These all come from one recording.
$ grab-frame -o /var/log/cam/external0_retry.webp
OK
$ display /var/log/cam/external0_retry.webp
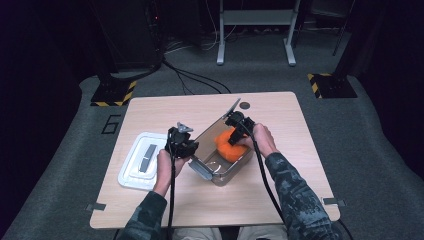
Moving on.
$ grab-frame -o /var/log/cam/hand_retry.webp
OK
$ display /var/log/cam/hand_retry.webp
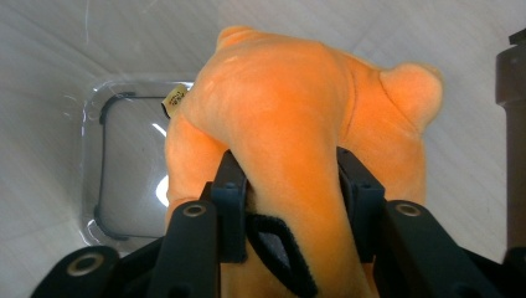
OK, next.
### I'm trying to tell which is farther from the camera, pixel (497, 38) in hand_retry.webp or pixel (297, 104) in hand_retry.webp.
pixel (497, 38) in hand_retry.webp

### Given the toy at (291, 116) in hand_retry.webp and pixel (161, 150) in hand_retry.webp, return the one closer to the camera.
the toy at (291, 116) in hand_retry.webp

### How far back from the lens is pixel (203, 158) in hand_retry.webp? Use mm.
around 99 mm

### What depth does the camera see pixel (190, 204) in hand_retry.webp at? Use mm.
around 73 mm

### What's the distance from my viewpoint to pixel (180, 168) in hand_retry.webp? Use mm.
around 102 mm

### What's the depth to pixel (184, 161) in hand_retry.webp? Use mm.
around 101 mm

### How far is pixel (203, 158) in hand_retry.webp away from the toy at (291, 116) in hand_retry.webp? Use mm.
around 38 mm

